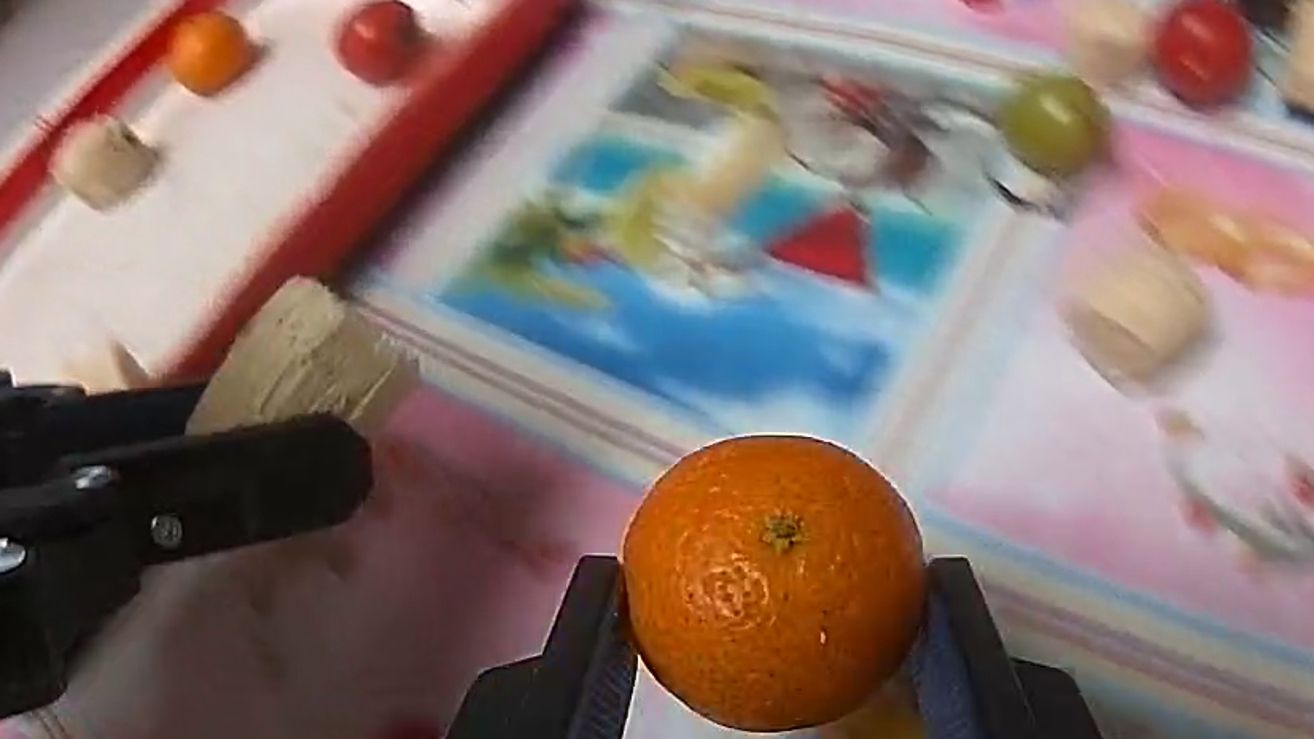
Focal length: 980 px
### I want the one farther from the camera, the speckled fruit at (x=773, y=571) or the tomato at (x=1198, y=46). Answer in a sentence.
Between the speckled fruit at (x=773, y=571) and the tomato at (x=1198, y=46), the greater distance from the camera belongs to the tomato.

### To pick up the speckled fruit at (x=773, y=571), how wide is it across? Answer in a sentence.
The physical width of the speckled fruit at (x=773, y=571) comes out to 3.4cm.

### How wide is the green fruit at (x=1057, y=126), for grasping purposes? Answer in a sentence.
The width across the green fruit at (x=1057, y=126) works out to 2.7cm.

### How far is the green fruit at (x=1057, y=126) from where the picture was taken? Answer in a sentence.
The z-distance from the camera to the green fruit at (x=1057, y=126) is 22.8cm.

